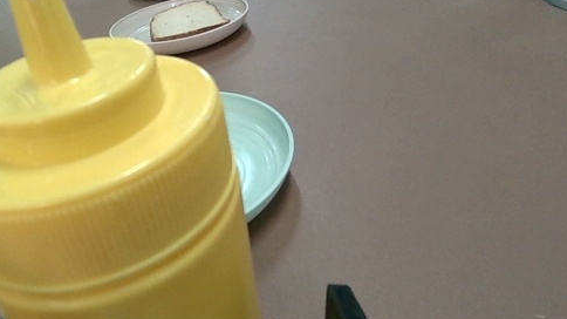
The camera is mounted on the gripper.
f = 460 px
I need the distance between the fingertips and the upright yellow squeeze bottle @ 101,222.
(a) 6.6 cm (b) 9.9 cm
(b)
